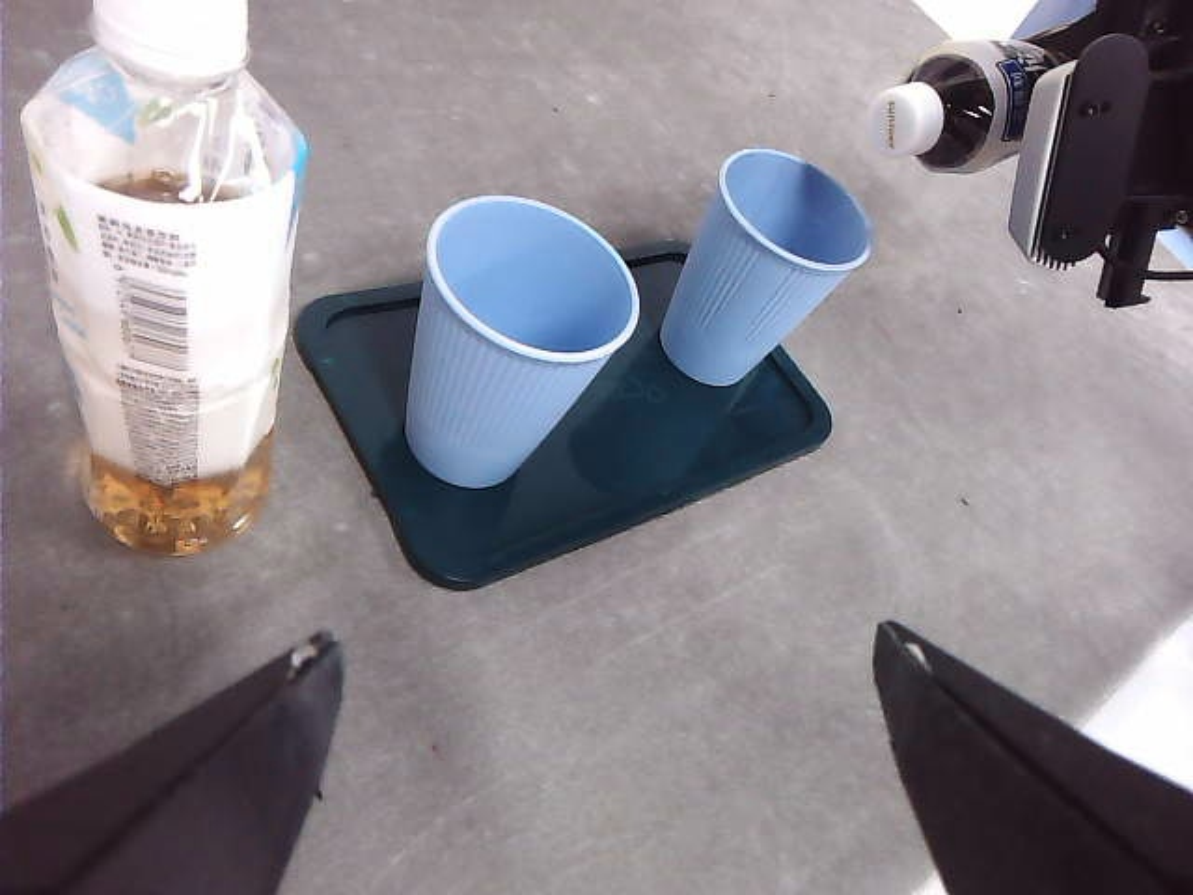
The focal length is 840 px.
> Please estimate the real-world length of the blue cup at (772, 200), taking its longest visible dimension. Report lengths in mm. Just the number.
120
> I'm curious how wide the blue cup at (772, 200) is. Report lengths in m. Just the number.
0.07
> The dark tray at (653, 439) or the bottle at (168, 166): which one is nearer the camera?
bottle
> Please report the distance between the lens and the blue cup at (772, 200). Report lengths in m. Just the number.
0.45
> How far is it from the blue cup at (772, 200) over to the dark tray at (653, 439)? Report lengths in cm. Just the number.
14
